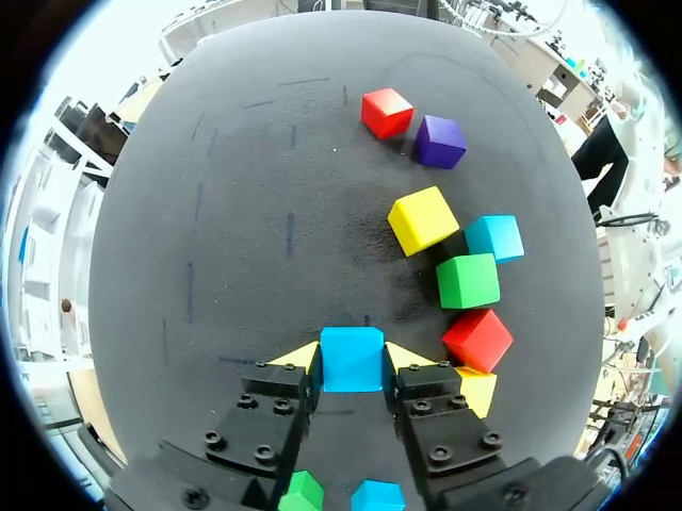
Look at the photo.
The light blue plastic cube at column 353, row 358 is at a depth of 99 mm.
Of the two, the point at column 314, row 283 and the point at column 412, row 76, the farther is the point at column 412, row 76.
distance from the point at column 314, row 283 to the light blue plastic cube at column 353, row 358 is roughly 60 mm
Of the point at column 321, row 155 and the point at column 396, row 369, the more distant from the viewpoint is the point at column 321, row 155.
